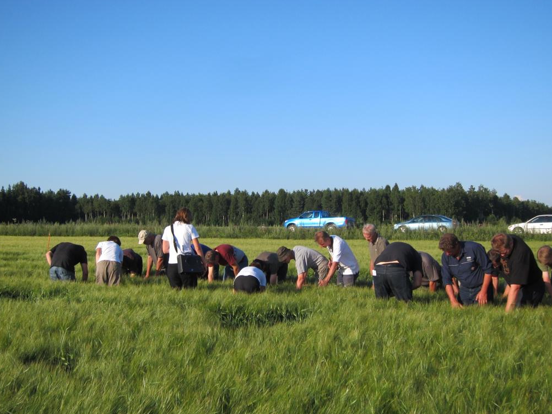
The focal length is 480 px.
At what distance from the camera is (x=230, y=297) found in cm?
744

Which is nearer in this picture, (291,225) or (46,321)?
(46,321)

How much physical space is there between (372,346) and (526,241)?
25.7m

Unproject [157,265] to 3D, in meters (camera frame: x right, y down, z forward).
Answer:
(-2.79, 1.38, 11.46)

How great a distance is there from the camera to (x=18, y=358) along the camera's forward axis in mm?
4305

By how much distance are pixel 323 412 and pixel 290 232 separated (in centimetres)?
2997

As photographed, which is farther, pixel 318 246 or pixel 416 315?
pixel 318 246

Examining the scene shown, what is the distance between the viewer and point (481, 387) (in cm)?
395

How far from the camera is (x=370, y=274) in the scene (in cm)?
1273

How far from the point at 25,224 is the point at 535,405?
143ft

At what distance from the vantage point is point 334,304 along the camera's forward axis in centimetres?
749

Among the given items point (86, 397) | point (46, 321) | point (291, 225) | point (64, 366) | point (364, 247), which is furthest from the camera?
point (291, 225)

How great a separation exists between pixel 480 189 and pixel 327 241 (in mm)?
68644

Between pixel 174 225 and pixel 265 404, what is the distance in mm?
5989

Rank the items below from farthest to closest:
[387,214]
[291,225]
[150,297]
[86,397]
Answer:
[387,214] → [291,225] → [150,297] → [86,397]

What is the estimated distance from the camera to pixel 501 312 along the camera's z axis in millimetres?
6779

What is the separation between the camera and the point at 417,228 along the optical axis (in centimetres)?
3161

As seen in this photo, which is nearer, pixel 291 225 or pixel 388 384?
pixel 388 384

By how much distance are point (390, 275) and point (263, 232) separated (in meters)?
26.4

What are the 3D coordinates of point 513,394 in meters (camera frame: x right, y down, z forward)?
(1.90, 1.49, 3.85)

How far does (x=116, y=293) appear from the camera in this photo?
7.99 meters

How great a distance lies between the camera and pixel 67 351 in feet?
15.1

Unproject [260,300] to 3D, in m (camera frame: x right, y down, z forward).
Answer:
(-0.23, 1.39, 7.23)
